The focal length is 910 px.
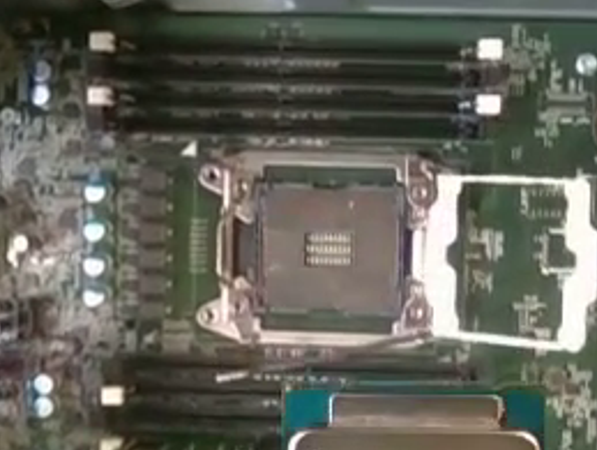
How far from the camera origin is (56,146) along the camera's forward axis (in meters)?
0.369

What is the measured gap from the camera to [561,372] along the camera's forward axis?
0.357 m

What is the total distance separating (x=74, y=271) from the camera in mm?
371

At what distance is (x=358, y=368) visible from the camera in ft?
1.186

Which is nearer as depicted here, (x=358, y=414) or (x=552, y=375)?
(x=358, y=414)

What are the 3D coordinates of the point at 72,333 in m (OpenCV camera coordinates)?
(-0.091, 0.044, 0.372)

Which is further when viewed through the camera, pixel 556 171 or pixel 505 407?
pixel 556 171

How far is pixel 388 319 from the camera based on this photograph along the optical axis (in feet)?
1.179

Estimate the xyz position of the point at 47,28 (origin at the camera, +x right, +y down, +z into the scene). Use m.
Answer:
(-0.099, -0.078, 0.366)

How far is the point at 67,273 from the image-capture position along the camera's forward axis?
1.218 ft

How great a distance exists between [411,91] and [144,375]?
0.154m

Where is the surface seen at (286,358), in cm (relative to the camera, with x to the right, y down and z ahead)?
(-0.4, 5.3, 36.5)

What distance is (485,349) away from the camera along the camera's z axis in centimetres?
35.9

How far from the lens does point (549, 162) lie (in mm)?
353

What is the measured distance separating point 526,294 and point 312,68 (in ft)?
0.401

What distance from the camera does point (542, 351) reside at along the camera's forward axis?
358 mm

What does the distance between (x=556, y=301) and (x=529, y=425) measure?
0.207 meters

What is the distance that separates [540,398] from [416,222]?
19.6 centimetres

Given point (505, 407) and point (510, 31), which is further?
point (510, 31)

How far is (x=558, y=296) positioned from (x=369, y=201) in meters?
0.083

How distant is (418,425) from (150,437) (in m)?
0.226
